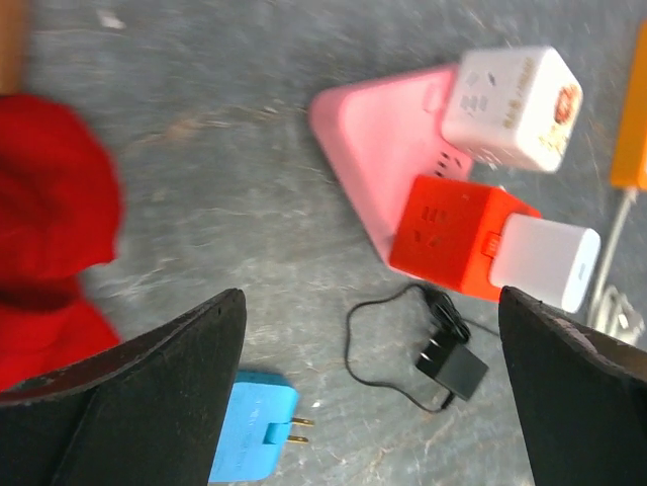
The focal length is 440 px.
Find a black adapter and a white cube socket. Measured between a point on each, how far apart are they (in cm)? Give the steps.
Black adapter: pixel (448, 361), depth ≈ 33.1 cm
White cube socket: pixel (516, 96), depth ≈ 23.3 cm
Difference in the image plane ≈ 16.9 cm
Depth difference = 33.1 − 23.3 = 9.8 cm
Total distance = √(difference in the image plane² + depth difference²) = √(16.9² + 9.8²) = 19.5 cm
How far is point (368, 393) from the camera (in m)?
0.330
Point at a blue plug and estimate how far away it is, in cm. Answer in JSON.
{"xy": [263, 399], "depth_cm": 26.8}
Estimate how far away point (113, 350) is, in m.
0.093
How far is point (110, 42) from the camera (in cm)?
20.9
